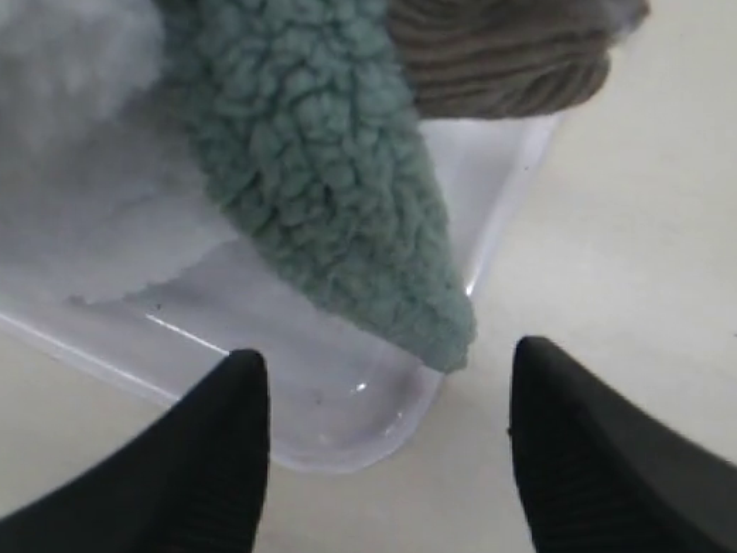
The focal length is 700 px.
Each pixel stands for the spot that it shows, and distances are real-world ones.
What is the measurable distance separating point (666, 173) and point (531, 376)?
140 mm

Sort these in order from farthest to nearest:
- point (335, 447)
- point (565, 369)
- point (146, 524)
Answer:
point (335, 447)
point (565, 369)
point (146, 524)

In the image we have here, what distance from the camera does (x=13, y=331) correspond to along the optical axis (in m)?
0.203

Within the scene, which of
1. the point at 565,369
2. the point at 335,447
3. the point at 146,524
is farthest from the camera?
the point at 335,447

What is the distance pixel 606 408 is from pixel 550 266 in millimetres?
128

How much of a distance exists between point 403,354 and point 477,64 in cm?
12.7

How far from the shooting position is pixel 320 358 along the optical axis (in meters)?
0.211

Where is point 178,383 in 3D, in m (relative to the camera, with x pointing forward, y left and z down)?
(0.207, 0.056, 0.031)

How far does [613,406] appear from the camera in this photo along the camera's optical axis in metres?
0.093

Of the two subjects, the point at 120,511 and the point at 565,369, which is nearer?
the point at 120,511

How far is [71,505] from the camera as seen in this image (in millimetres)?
71

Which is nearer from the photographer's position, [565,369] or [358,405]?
[565,369]

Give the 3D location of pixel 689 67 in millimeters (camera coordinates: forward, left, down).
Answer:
(219, -101, -66)

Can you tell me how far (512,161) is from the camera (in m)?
0.215

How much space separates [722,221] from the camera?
0.722ft

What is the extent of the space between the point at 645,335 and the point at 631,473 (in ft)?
0.506

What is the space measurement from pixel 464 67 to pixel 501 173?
0.394ft

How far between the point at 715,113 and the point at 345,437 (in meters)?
0.153

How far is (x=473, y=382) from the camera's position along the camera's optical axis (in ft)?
0.699

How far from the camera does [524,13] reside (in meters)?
0.095

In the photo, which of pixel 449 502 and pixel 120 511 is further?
pixel 449 502

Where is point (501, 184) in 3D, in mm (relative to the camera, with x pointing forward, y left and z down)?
(215, -41, -28)

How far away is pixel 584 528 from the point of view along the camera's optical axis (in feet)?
0.292
